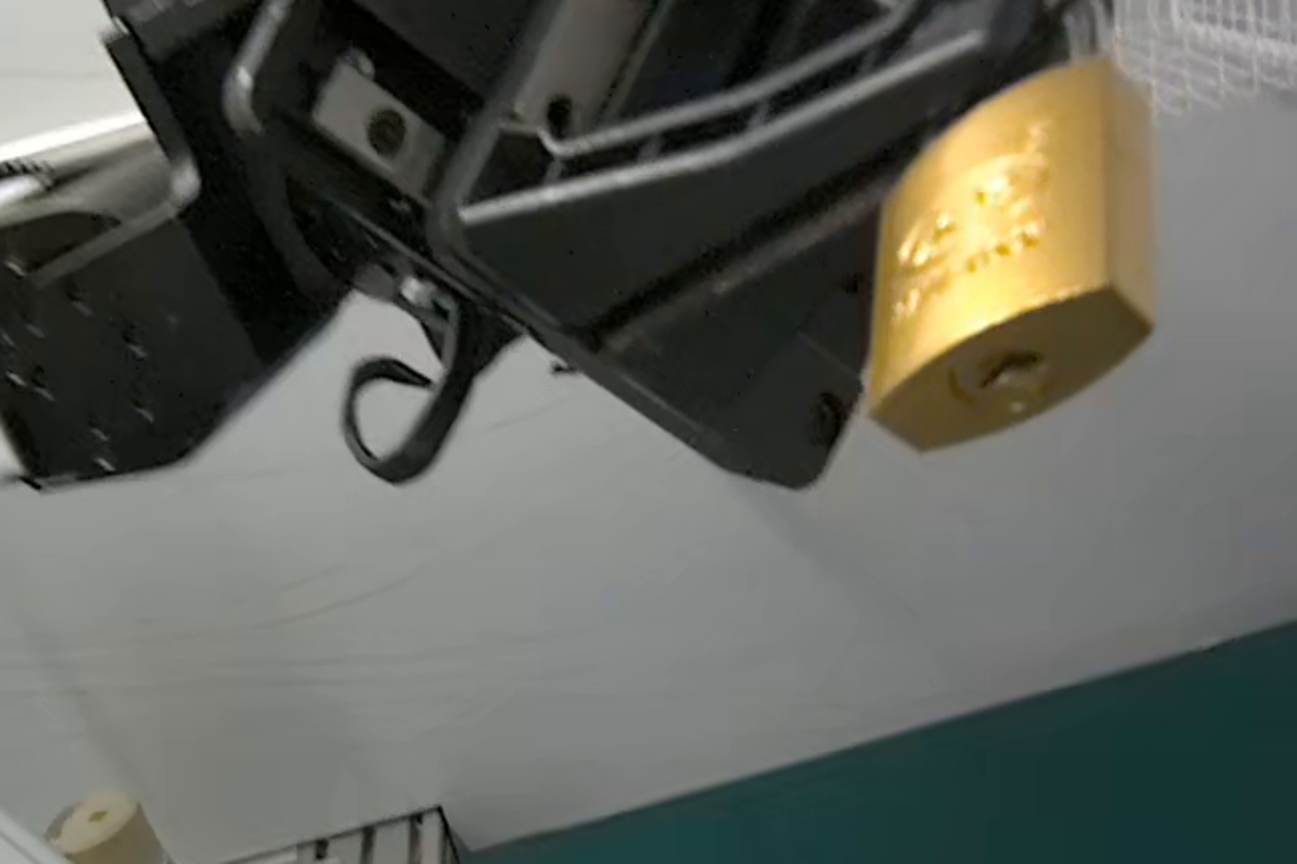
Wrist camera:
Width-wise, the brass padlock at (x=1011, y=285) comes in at 2.3 cm.
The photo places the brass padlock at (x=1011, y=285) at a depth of 11.0 cm.
